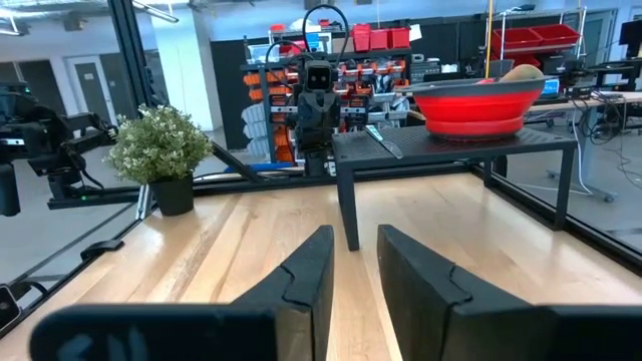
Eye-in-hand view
the point at <199, 217> depth value (centimeters)	64.8
distance the point at <395, 59> to the point at <151, 300> (centimeters)	223.6
the point at <52, 243> depth value (centimeters)	257.8
deeper object, the point at <151, 300> vs the point at <260, 61>	point at <260, 61>
the point at <395, 59> vs the point at <308, 92> closest	point at <308, 92>
the point at <260, 61> distance from the point at <308, 92> (centimeters)	229.1
line length the point at <52, 243> to the point at <515, 207> (centimeters)	324.3
